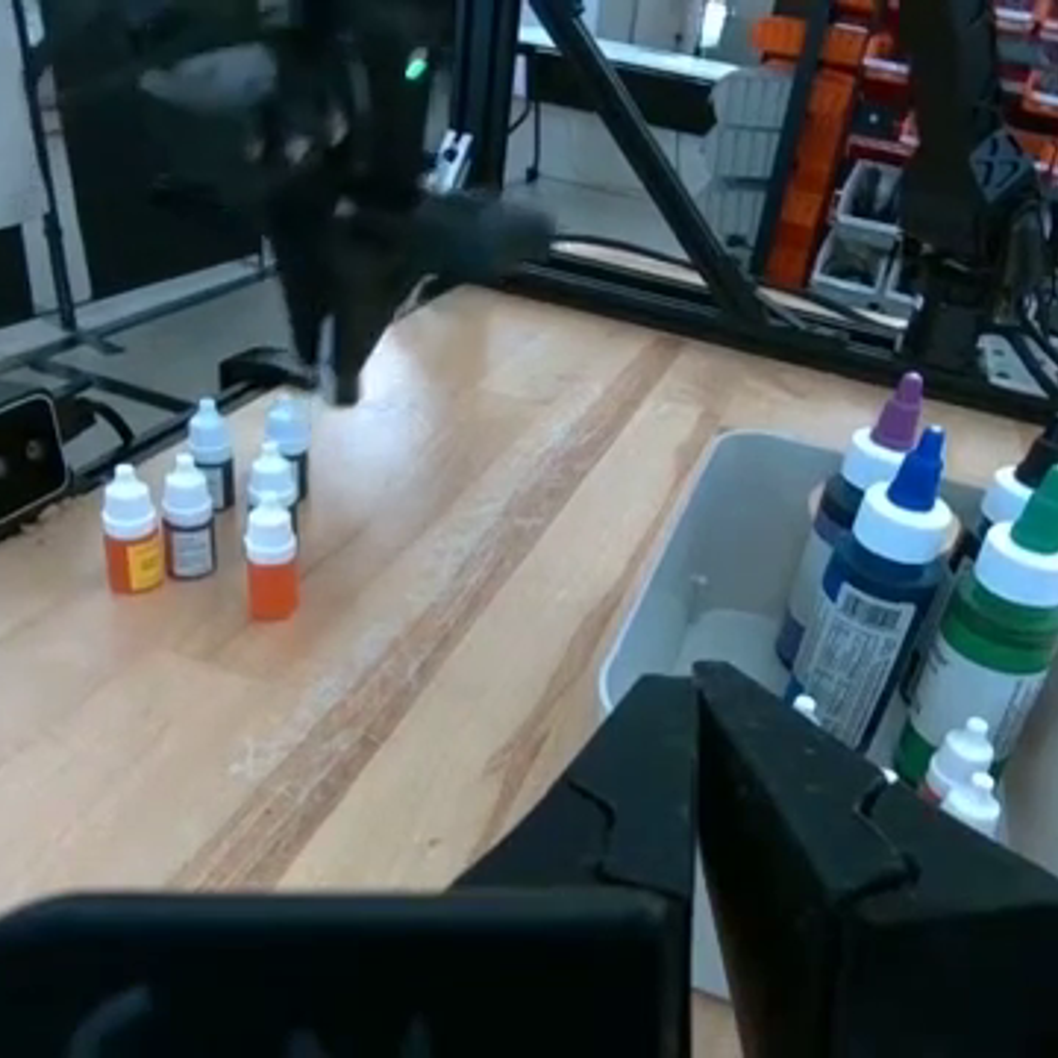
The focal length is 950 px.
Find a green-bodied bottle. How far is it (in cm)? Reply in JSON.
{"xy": [1009, 612], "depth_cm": 28.5}
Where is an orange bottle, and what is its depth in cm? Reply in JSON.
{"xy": [271, 542], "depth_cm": 34.3}
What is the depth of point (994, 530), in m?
0.288
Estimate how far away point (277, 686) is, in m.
0.325
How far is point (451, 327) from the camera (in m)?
0.646
